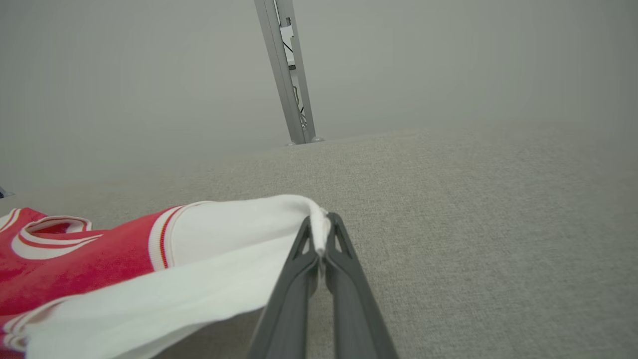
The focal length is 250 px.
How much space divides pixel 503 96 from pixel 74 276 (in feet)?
2.561

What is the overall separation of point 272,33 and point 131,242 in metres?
0.516

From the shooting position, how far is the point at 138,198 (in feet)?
0.939

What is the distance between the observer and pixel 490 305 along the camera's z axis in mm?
136

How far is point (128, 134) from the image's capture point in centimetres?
64.5

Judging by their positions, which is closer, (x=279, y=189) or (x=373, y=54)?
(x=279, y=189)

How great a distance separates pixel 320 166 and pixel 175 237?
0.565ft

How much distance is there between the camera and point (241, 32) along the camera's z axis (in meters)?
0.504

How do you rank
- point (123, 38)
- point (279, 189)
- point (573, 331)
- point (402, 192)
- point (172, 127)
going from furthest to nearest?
point (172, 127)
point (123, 38)
point (279, 189)
point (402, 192)
point (573, 331)

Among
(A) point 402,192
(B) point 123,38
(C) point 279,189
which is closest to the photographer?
(A) point 402,192

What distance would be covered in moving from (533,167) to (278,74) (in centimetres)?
51.1

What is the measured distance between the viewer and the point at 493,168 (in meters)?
0.233

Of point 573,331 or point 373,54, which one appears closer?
point 573,331

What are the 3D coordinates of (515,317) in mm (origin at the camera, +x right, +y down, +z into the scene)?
(107, 64, 130)

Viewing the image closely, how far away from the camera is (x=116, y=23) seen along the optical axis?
19.32 inches

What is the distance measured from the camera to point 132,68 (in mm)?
545

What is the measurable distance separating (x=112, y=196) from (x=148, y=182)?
0.143ft

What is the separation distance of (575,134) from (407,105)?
14.51 inches

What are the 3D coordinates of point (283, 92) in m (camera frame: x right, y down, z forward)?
(-0.083, -0.252, 0.584)

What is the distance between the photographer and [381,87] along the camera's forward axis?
570mm

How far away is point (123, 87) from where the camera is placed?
57.0 cm

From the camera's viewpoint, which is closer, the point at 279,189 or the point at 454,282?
the point at 454,282

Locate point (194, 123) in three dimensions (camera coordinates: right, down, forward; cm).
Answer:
(-31.6, -19.4, 62.5)
